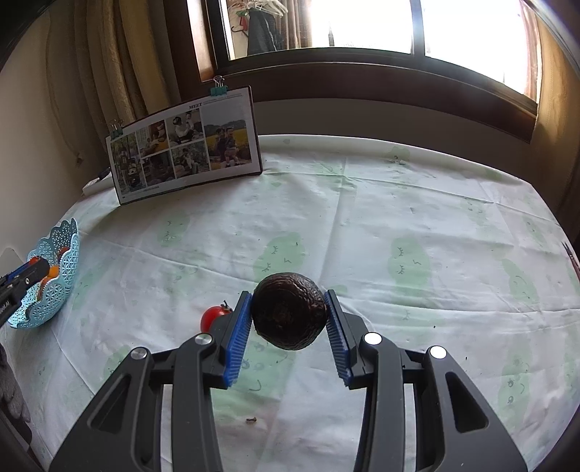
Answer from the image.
range the dark wrinkled fruit at (289, 316) to the spot at pixel (285, 209) = 175 millimetres
range to the spot at pixel (413, 195) = 256 millimetres
the dark wrinkled fruit at (289, 316) z-depth = 102 millimetres
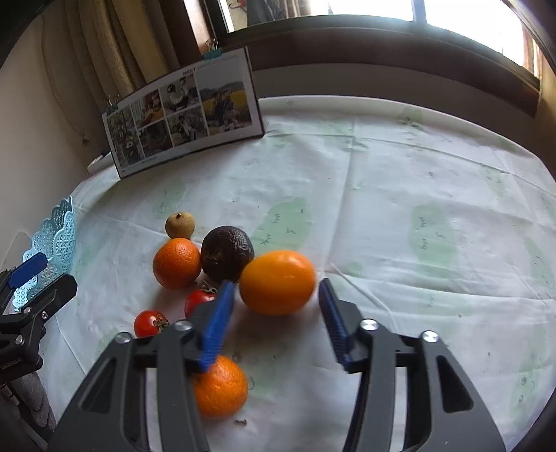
range the cloth at (382, 208) to the spot at pixel (286, 316) = 114 millimetres
range to the avocado at (226, 253) = 133 millimetres
the cloth at (382, 208) z-depth = 161 millimetres
